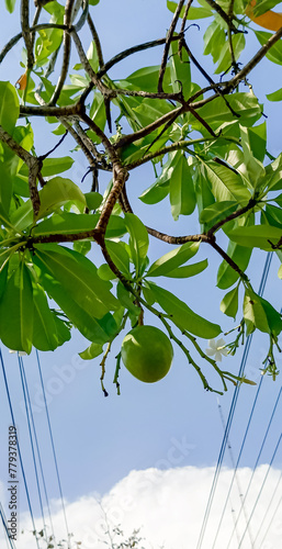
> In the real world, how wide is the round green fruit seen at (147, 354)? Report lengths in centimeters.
7.1
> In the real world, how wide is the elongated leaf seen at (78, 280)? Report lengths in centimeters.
5.0
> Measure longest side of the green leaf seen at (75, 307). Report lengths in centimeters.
15.5
